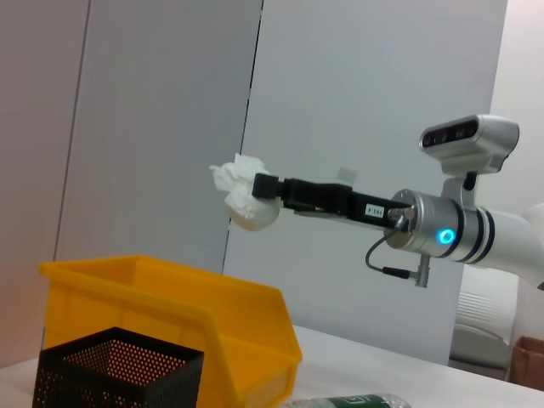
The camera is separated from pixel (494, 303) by 2.448 meters.
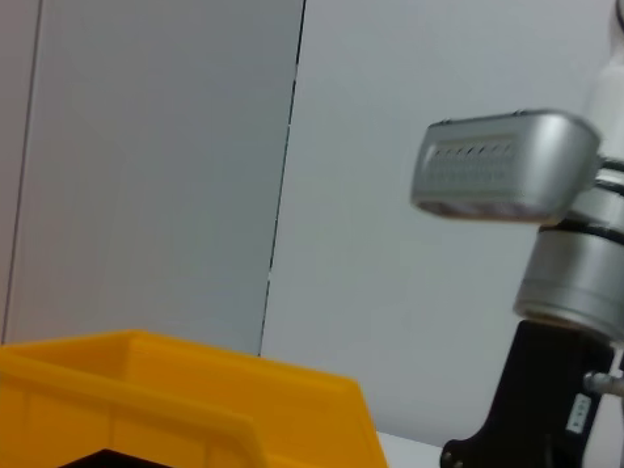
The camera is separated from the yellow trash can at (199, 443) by 0.404 meters.
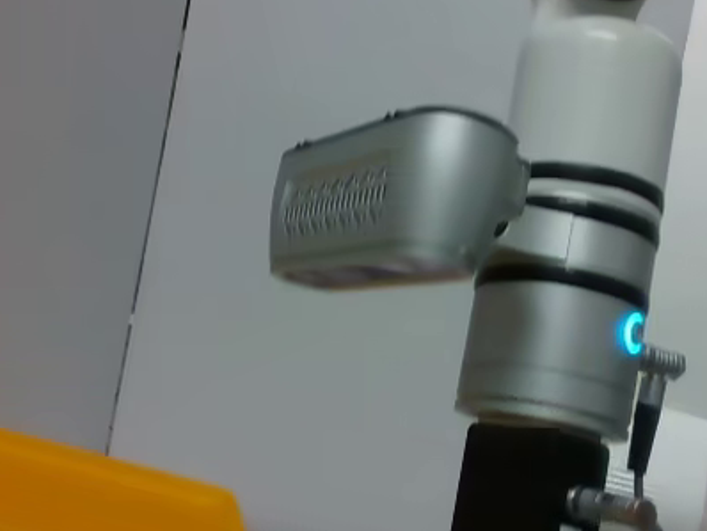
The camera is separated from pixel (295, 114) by 0.892 meters.
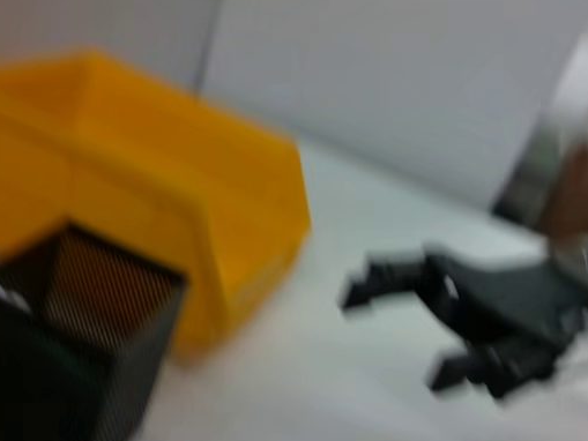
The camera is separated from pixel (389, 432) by 0.417 meters.
